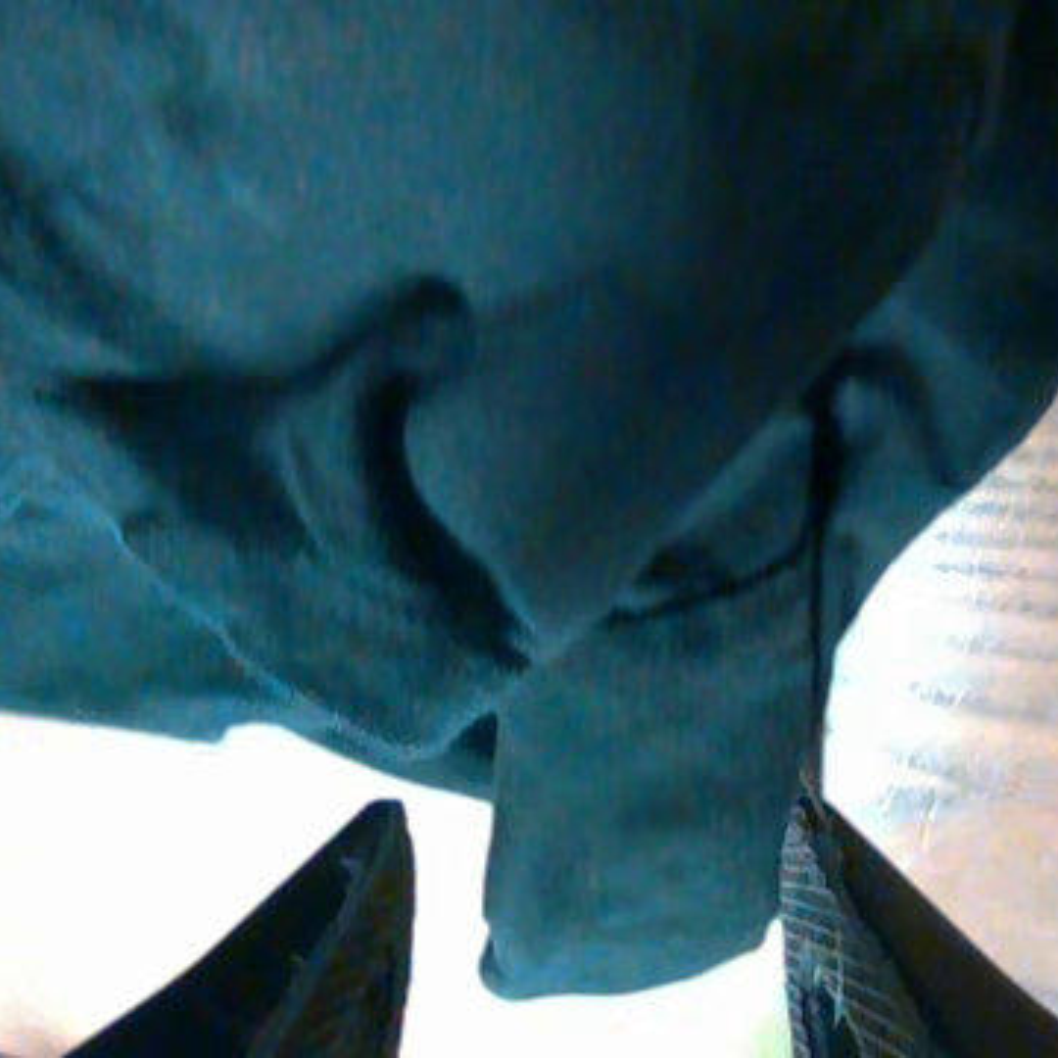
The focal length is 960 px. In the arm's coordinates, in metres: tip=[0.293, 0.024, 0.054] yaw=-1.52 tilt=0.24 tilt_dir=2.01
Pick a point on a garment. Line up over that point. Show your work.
Garment: at (89, 380)
Going straight down, the gripper lands at: (669, 622)
Gap right in the picture ≈ -0.080 m
Gap up in the picture ≈ 0.031 m
Picture right, in the arm's axes = (cos(yaw), sin(yaw)) = (cos(-1.52), sin(-1.52)) = (0.051, -0.999)
Picture up, in the arm's axes = (-sin(yaw), cos(yaw)) = (0.999, 0.051)
Move = gap right × picture right + gap up × picture up = -0.080 × (0.051, -0.999) + 0.031 × (0.999, 0.051) = (0.027, 0.082) m
Goal = tip + move = (0.293, 0.024) + (0.027, 0.082) = (0.320, 0.106) m
Distance to move = √(0.027² + 0.082²) = 0.086 m
Lined up before moving (within 0.02 m)? 0.086 ≥ 0.02, so no
